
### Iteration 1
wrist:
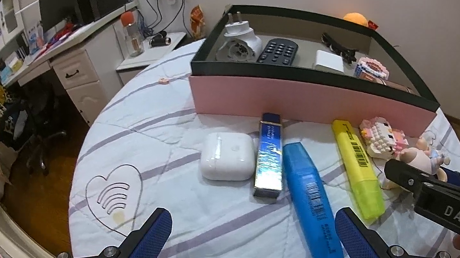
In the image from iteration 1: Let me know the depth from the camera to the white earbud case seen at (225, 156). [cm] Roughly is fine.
Around 15 cm.

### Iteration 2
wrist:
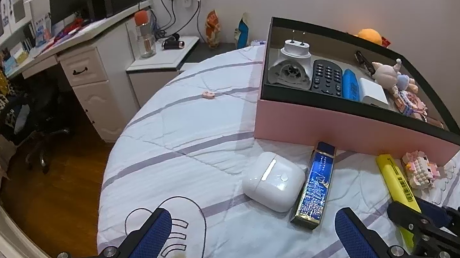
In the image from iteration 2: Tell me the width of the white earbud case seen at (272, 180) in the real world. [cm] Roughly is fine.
Around 4 cm.
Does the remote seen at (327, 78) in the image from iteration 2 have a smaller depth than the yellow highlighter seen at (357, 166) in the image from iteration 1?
No.

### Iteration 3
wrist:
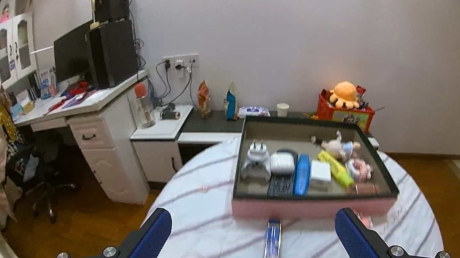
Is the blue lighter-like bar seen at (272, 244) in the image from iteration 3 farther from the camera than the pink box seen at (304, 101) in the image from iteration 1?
Yes.
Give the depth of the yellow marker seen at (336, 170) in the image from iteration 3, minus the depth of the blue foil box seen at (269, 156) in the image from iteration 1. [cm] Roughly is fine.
21 cm.
